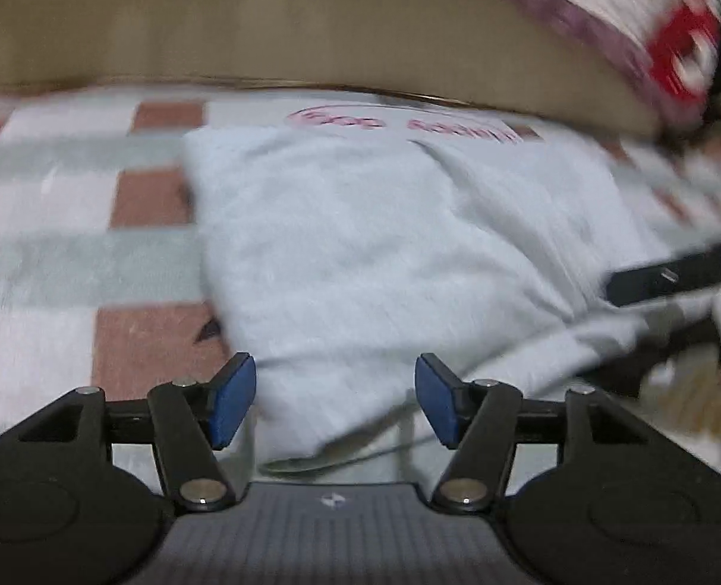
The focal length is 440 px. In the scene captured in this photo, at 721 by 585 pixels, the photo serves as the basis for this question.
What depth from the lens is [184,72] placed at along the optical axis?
0.419 m

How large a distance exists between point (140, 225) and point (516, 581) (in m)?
0.267

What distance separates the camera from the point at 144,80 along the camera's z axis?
396 millimetres

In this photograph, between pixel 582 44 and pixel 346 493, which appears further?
pixel 582 44

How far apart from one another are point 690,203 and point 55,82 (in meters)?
0.895

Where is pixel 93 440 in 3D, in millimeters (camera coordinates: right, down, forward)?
(-51, 29, 71)

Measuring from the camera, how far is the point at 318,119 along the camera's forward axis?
0.397 metres

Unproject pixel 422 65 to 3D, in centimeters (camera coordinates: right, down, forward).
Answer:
(8.0, -27.8, 49.4)

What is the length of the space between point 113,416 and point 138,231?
7.43 inches

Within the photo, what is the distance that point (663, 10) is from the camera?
466 mm

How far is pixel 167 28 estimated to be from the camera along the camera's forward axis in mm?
374

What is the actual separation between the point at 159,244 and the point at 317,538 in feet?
0.743

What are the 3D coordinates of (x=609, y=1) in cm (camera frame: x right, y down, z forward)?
(35.0, -38.7, 43.8)

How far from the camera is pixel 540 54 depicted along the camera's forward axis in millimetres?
508

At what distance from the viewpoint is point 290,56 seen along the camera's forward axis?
0.444 metres

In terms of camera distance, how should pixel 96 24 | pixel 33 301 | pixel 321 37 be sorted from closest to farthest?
pixel 33 301, pixel 96 24, pixel 321 37

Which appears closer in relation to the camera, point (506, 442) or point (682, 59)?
point (506, 442)

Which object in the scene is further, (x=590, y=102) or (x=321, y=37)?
(x=590, y=102)

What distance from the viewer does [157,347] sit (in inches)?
7.75

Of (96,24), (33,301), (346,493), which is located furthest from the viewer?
(96,24)

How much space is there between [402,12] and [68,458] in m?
0.518

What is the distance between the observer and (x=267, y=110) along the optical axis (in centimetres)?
39.2

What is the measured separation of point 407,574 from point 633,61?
718 millimetres
